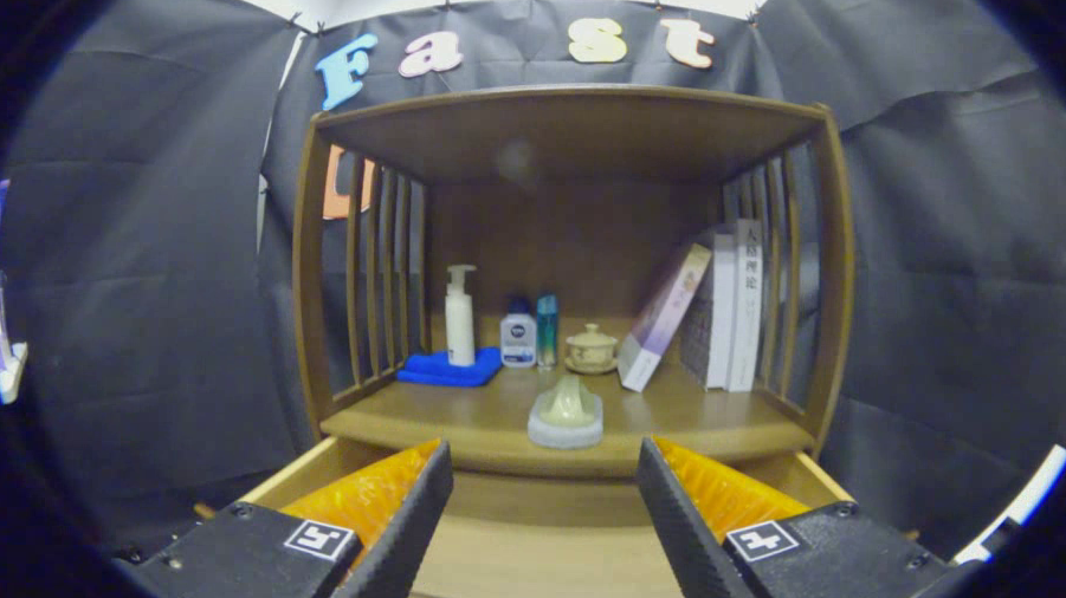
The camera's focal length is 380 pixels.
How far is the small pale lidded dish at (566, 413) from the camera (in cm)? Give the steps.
Physical size: about 7.2 cm
Edge pixels: (529, 412), (602, 412)
Size in the image = 602 - 529 = 73 px
Depth = focal length * physical size / size in the image = 380 * 7.2 / 73 = 37.5 cm
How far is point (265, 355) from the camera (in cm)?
93.2
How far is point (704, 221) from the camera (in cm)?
62.1
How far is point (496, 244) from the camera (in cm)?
65.6
